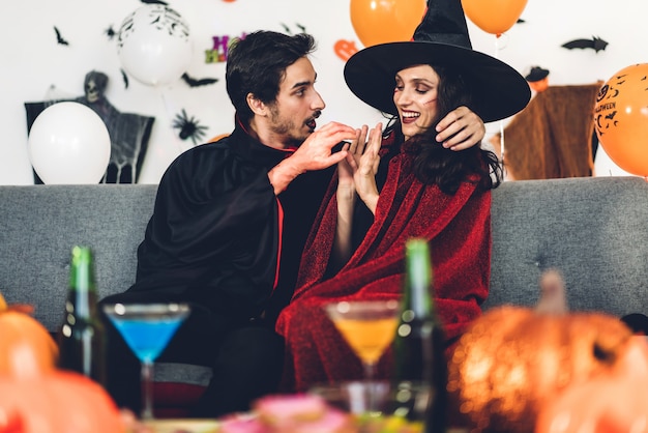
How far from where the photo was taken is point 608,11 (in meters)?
4.55

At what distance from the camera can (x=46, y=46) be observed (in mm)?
4812

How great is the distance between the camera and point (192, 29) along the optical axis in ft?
15.5

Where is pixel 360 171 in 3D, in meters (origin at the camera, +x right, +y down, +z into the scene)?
(0.11, -0.14, 2.58)

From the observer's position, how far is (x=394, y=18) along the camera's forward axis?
11.8 ft

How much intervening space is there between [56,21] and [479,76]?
3.03 m

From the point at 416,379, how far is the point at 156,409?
1119 mm

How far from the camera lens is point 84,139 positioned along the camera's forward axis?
381 cm

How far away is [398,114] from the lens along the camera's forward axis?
9.62ft

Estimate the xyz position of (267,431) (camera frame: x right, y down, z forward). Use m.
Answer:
(-0.07, 0.27, 1.05)

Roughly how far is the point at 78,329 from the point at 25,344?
0.55 ft

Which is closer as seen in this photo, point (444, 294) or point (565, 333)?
point (565, 333)

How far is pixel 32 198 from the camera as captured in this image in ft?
9.48

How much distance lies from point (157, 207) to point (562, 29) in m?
2.78

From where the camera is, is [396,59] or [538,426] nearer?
[538,426]

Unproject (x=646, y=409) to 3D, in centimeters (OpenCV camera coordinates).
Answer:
(41, 25, 107)

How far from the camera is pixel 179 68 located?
4.37 m

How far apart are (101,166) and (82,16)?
1292 millimetres

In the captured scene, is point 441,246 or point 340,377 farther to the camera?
point 441,246

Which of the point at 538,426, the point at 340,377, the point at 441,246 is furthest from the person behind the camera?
the point at 441,246

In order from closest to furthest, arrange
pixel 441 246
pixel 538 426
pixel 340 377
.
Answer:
pixel 538 426 → pixel 340 377 → pixel 441 246

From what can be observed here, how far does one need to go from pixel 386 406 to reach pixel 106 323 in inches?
52.0

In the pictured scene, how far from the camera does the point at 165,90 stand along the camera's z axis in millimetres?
4762
